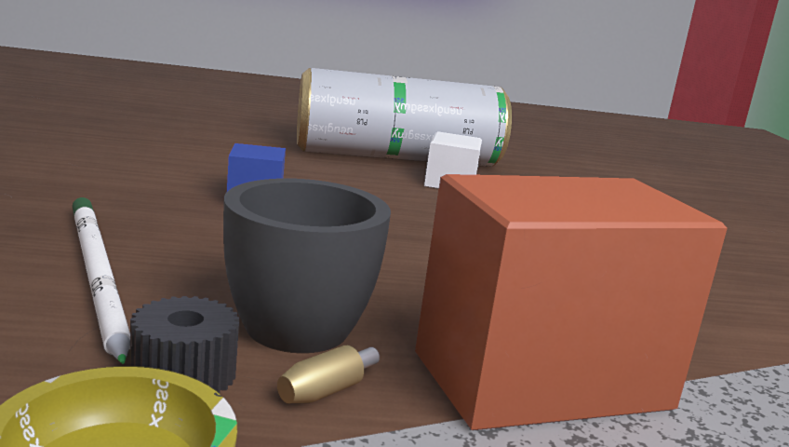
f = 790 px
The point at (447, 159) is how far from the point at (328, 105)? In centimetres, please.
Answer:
roughly 8.3 cm
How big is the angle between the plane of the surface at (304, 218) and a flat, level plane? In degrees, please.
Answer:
roughly 85 deg
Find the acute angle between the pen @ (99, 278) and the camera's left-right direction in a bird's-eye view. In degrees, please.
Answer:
roughly 65 deg
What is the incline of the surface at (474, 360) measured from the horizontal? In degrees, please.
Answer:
roughly 90 deg
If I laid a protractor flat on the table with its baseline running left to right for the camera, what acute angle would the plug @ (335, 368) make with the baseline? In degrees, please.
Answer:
roughly 46 deg
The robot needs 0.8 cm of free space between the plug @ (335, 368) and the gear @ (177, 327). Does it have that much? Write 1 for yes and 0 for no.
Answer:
1
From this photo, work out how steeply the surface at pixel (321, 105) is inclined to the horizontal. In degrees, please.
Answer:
roughly 71 deg
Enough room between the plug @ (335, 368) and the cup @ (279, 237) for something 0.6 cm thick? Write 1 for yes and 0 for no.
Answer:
1
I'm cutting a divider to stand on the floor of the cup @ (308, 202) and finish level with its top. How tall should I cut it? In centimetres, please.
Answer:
roughly 4.4 cm
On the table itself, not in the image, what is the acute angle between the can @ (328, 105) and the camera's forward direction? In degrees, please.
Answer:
roughly 79 deg
